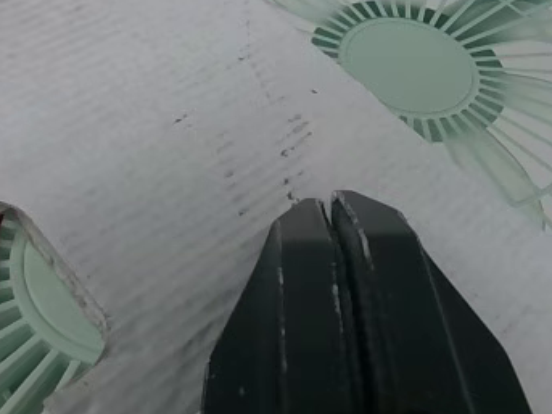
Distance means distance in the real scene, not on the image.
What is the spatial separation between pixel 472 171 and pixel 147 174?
0.196ft

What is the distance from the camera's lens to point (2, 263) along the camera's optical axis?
0.344 feet

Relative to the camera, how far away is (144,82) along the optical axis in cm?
11.7

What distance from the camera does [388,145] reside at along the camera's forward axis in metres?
0.118

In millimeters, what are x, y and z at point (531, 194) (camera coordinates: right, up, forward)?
(48, 2, 118)

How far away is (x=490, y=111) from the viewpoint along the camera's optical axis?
0.130m

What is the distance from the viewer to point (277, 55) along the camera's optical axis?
0.418ft

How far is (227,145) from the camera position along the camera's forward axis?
0.112 m

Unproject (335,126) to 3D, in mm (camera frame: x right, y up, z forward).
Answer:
(11, 15, 119)

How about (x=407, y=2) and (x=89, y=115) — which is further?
(x=407, y=2)

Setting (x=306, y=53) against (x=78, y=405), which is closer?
(x=78, y=405)

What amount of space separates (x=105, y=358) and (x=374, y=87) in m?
0.075

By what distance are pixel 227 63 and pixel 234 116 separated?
0.014 metres

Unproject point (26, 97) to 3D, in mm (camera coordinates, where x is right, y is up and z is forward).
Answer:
(-44, 19, 110)

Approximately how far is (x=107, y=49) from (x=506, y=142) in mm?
80

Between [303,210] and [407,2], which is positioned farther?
[407,2]

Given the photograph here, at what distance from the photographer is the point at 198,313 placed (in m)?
0.092

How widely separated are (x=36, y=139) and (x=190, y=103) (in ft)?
0.090

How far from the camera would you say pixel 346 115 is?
12.1cm

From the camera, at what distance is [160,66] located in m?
0.120

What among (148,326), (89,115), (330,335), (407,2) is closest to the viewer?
(330,335)

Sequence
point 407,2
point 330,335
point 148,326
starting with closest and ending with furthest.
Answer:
point 330,335
point 148,326
point 407,2
